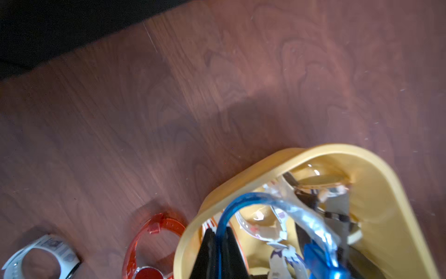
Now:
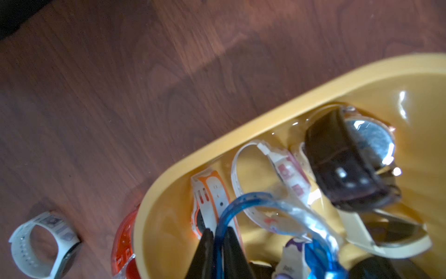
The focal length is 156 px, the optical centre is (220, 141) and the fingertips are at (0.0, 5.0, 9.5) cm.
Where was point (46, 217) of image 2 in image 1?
[46, 240]
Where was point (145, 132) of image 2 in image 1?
[154, 160]
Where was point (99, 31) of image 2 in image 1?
[118, 77]
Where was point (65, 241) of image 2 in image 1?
[67, 262]
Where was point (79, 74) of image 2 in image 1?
[95, 109]
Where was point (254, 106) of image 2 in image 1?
[243, 142]
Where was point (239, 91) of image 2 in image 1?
[232, 130]
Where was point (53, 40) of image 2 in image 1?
[71, 80]
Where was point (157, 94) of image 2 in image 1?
[166, 129]
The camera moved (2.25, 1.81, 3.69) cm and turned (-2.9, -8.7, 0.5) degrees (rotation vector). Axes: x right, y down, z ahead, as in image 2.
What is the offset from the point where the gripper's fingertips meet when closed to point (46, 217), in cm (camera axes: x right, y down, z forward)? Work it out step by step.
In image 1: (46, 240)
Lens distortion: small
With the camera's turn undone = (46, 240) rotated by (2.9, 8.7, -0.5) degrees = (96, 218)
Disparity in x = 96 - 46 = 50 px
Pixels from centre = 96 - 220 = -124 px
Depth = (focal length * move right - pixels from centre * move ahead) / disparity = (156 * 2.25 - (-124) * 3.69) / 50 = (351 - (-457.56)) / 50 = 808.56 / 50 = 16.2 cm
Right of the camera ~ -18.2 cm
Down from the camera ~ 7.4 cm
Offset = (right, down, depth) - fingertips = (-18.2, 7.4, 16.2) - (0.0, 5.0, 9.5) = (-18.2, 2.4, 6.7) cm
If I closed now, would that point be between the fingertips? no
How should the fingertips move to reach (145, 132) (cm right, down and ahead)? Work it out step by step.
In image 1: (154, 160)
Lens distortion: small
With the camera's turn undone = (154, 160) rotated by (2.9, 8.7, -0.5) degrees = (181, 152)
Disparity in x = 181 - 145 = 36 px
Pixels from centre = 181 - 220 = -39 px
Depth = (focal length * move right - pixels from centre * move ahead) / disparity = (156 * 2.25 - (-39) * 3.69) / 36 = (351 - (-143.91)) / 36 = 494.91 / 36 = 13.7 cm
Right of the camera = (x - centre x) * depth / focal length = (145 - 220) * 13.7 / 156 = -6.6 cm
Down from the camera = (y - centre y) * depth / focal length = (132 - 141) * 13.7 / 156 = -0.8 cm
Offset = (right, down, depth) - fingertips = (-6.6, -0.8, 13.7) - (0.0, 5.0, 9.5) = (-6.6, -5.8, 4.2) cm
If I closed now, would that point be between the fingertips? no
